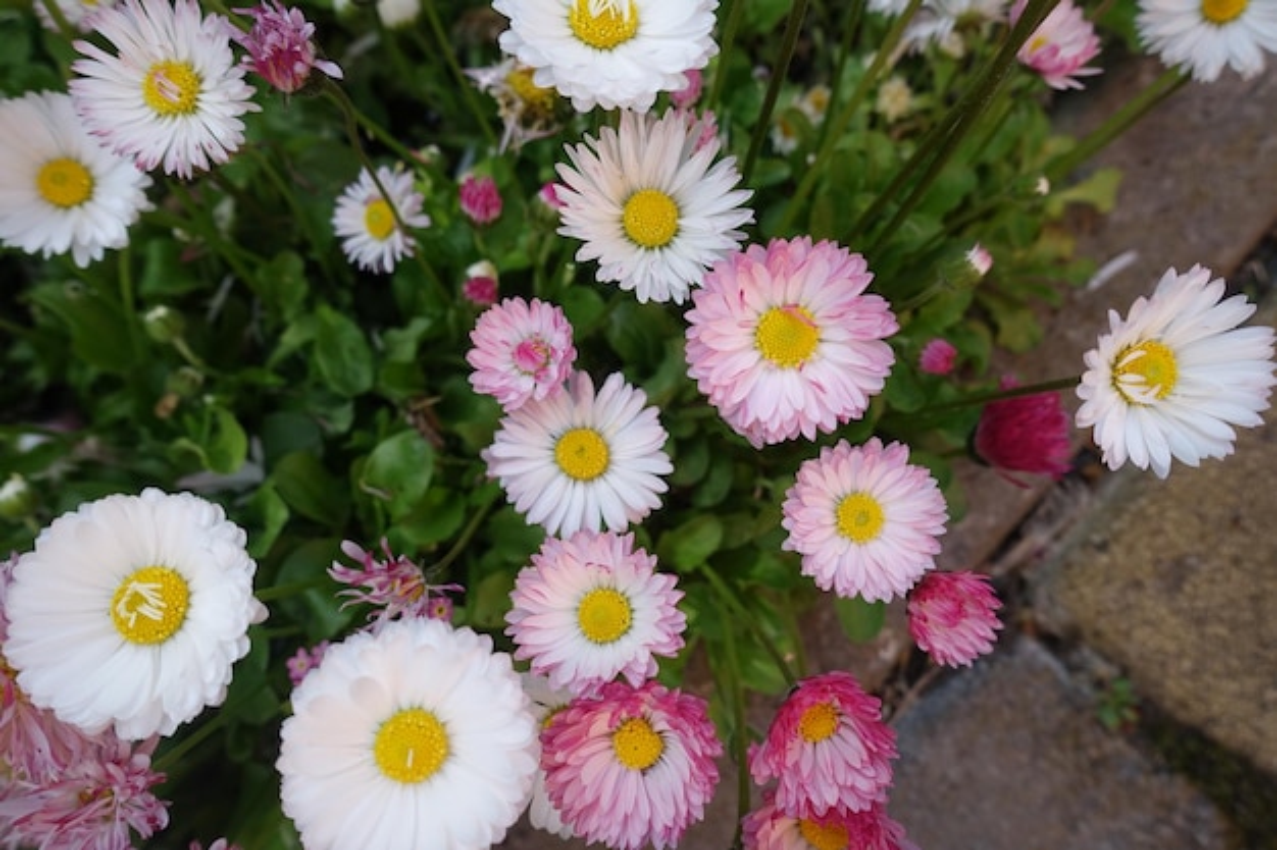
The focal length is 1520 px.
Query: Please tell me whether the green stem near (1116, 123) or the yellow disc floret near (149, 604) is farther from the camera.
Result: The green stem.
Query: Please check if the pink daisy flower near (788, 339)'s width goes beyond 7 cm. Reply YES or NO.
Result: NO.
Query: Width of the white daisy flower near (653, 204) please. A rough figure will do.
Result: 4 cm.
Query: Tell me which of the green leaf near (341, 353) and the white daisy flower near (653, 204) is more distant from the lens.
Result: The green leaf.
